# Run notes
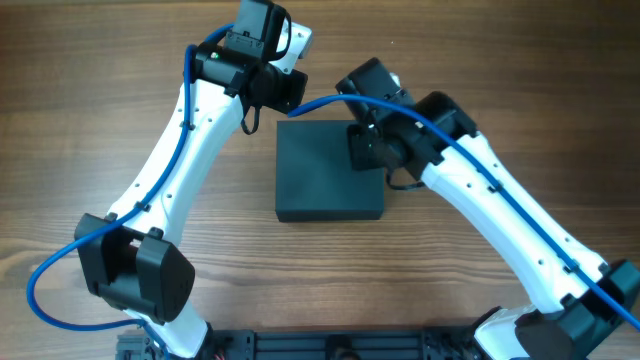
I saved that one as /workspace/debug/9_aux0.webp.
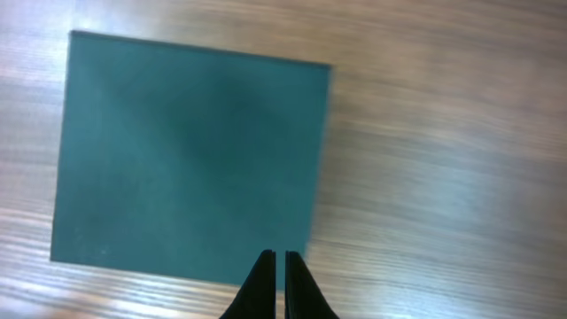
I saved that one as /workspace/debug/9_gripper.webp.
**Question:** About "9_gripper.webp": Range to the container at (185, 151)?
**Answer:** Approx. 220 millimeters.

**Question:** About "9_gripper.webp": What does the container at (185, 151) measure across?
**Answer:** Approx. 198 millimeters.

